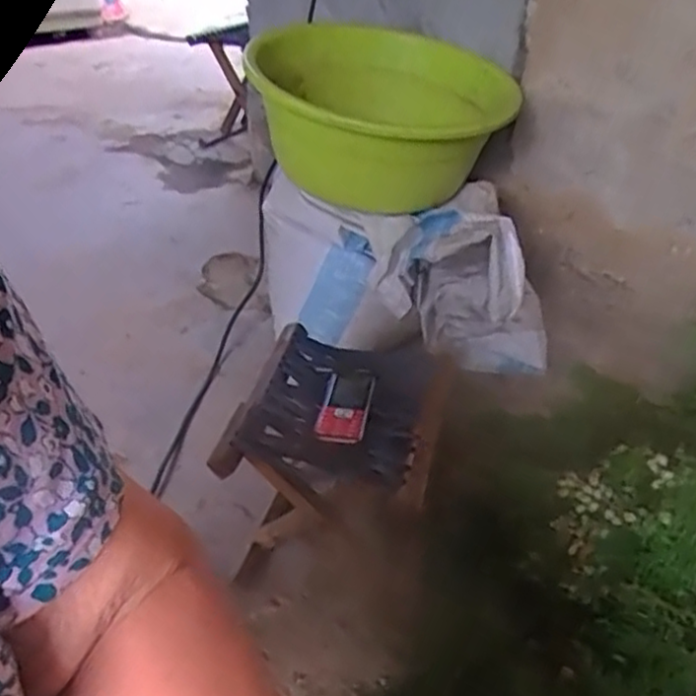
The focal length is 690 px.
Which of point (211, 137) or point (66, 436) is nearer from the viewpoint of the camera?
point (66, 436)

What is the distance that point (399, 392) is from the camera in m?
0.843

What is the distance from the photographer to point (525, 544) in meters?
0.814

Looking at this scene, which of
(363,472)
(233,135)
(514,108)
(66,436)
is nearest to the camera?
(66,436)

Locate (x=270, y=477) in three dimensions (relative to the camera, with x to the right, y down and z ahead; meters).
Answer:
(-0.088, 0.147, 0.781)

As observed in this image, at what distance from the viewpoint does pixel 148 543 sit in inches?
11.15

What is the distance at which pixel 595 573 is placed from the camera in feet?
2.496

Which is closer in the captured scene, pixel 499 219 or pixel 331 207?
pixel 499 219

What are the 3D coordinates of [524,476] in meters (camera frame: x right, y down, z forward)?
(0.228, 0.166, 0.886)

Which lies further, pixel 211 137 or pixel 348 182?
pixel 211 137

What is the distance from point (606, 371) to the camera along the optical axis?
3.958 feet

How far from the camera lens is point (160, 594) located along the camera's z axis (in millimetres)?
281

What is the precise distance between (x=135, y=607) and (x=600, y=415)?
0.991 m

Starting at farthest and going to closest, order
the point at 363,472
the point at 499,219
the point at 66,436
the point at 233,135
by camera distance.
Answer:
the point at 233,135
the point at 499,219
the point at 363,472
the point at 66,436

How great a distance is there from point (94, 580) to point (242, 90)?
6.015 feet

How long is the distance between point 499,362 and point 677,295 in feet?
1.024

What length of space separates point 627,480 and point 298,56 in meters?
0.910

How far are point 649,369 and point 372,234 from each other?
506 mm

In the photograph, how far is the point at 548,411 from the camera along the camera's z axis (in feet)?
4.003

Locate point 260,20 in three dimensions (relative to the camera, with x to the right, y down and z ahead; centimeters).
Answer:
(-19.2, -72.2, 151.6)

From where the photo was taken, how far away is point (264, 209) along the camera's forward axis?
47.94 inches

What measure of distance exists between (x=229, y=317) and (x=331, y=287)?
299mm

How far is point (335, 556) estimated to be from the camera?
0.844 metres
